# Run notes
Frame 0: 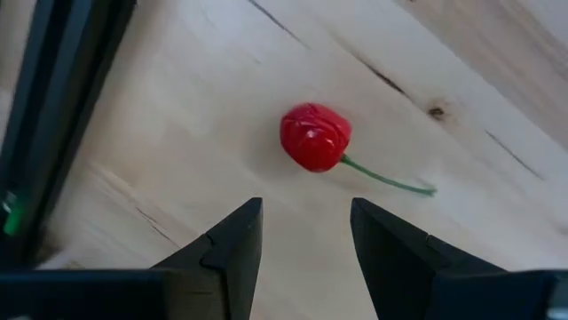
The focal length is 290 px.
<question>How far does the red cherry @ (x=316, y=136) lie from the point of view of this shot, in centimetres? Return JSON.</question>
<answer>{"value_cm": 9.8}</answer>
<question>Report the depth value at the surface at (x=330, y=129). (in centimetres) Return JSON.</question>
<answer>{"value_cm": 9.7}</answer>
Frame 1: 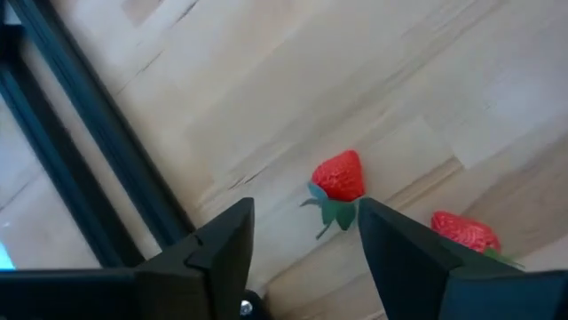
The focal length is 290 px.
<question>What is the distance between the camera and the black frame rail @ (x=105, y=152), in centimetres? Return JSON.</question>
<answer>{"value_cm": 21.4}</answer>
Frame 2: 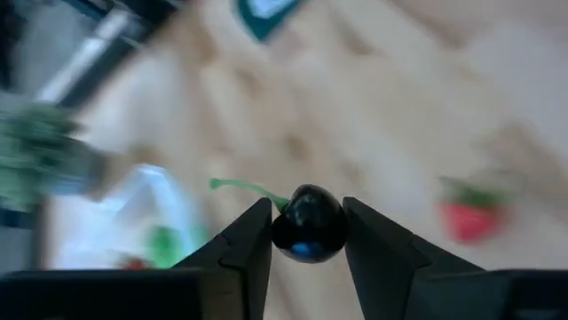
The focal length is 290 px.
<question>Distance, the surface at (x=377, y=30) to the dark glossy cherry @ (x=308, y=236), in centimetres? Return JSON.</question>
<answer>{"value_cm": 25.2}</answer>
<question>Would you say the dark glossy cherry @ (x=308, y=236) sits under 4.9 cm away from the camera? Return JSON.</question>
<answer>{"value": false}</answer>
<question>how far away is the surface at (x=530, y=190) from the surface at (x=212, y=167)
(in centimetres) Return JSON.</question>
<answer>{"value_cm": 28.7}</answer>
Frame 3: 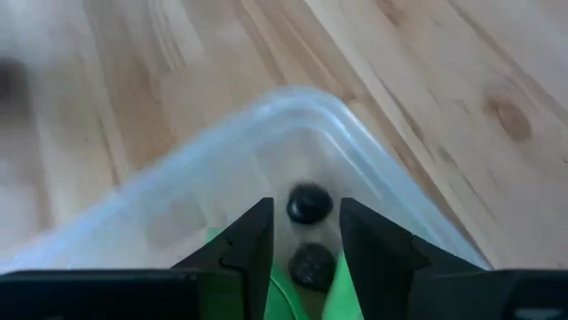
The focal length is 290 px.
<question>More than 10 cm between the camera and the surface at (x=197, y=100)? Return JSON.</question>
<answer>{"value": true}</answer>
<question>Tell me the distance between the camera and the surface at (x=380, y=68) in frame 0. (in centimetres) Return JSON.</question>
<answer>{"value_cm": 10.1}</answer>
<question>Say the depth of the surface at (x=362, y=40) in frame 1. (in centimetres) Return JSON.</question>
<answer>{"value_cm": 18.1}</answer>
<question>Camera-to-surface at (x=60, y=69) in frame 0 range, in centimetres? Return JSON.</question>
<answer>{"value_cm": 10.8}</answer>
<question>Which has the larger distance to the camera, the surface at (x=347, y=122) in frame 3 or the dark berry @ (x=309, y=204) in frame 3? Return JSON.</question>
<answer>{"value": "surface at (x=347, y=122) in frame 3"}</answer>
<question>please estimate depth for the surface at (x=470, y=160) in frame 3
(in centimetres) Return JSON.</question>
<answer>{"value_cm": 17.4}</answer>
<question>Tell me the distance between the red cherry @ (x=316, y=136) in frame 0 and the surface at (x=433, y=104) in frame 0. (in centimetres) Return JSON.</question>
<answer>{"value_cm": 4.4}</answer>
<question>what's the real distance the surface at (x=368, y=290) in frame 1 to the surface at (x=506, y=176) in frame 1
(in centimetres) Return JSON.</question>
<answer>{"value_cm": 10.8}</answer>
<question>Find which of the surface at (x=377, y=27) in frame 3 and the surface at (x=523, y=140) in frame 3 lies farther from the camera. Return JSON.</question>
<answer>{"value": "surface at (x=377, y=27) in frame 3"}</answer>
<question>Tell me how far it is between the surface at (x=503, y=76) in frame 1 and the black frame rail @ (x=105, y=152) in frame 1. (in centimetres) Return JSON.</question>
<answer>{"value_cm": 26.9}</answer>
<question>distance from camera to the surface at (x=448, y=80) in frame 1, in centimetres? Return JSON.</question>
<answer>{"value_cm": 17.2}</answer>
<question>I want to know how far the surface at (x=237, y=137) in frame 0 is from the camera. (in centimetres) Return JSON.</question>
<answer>{"value_cm": 12.3}</answer>
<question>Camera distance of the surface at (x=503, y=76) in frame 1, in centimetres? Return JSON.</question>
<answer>{"value_cm": 16.4}</answer>
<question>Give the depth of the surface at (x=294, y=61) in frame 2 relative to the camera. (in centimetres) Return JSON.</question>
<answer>{"value_cm": 32.1}</answer>
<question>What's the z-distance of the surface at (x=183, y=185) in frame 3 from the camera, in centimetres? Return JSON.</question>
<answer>{"value_cm": 18.8}</answer>
